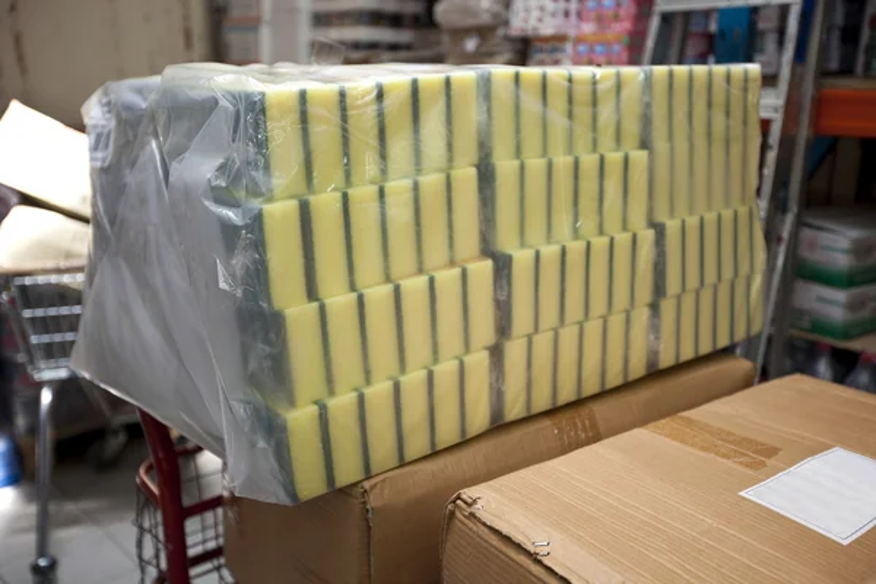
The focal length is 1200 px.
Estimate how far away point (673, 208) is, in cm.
109.5
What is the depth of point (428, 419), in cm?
96.1
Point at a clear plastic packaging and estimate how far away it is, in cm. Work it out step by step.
Pixel: (412, 251)
Endpoints: (85, 310), (751, 199)
Span in the image = sqrt((751 - 85)**2 + (310 - 199)**2) = 675 px
Actual span ~ 54.0 cm
Distance from the camera = focal length * actual span / span in the image = 1200 * 54.0 / 675 = 96.0 cm
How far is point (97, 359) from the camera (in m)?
1.135
